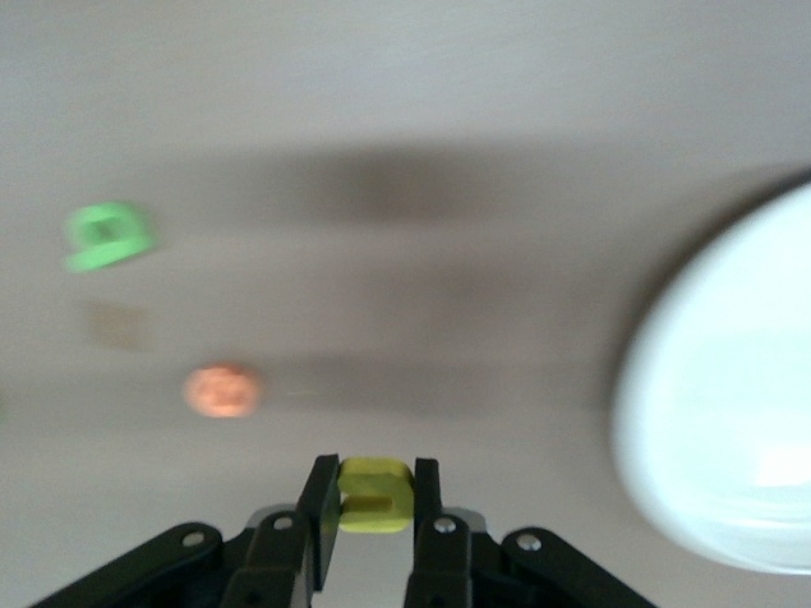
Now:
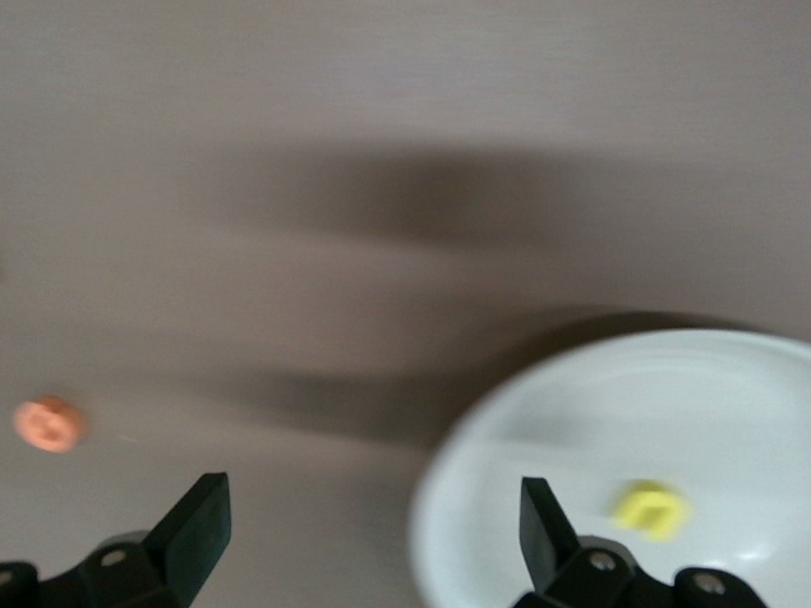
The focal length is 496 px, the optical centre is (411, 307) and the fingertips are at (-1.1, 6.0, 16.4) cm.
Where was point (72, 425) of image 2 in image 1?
[254, 386]
